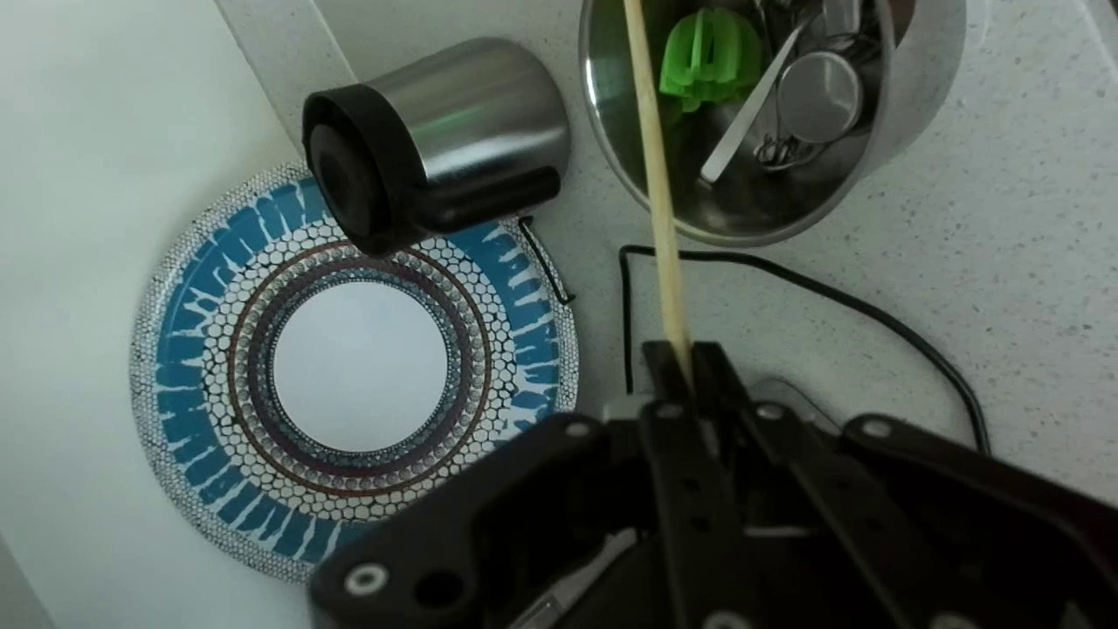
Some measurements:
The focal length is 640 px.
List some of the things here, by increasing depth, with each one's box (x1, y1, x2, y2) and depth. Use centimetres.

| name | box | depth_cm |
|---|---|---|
| stainless steel utensil container | [580, 0, 966, 246] | 27.1 |
| metal measuring cup | [776, 0, 881, 146] | 31.7 |
| green plastic utensil | [659, 8, 762, 113] | 36.7 |
| silver utensil handle | [700, 22, 807, 183] | 37.8 |
| blue patterned round plate | [131, 165, 577, 581] | 62.2 |

